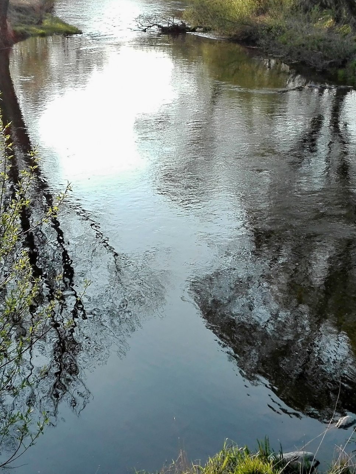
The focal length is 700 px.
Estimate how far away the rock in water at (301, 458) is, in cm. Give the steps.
Endpoints: (280, 459), (317, 459)
Physical size: about 39.4 cm
Size in the image = 317 - 280 = 37 px
Depth = focal length * physical size / size in the image = 700 * 39.4 / 37 = 745.4 cm
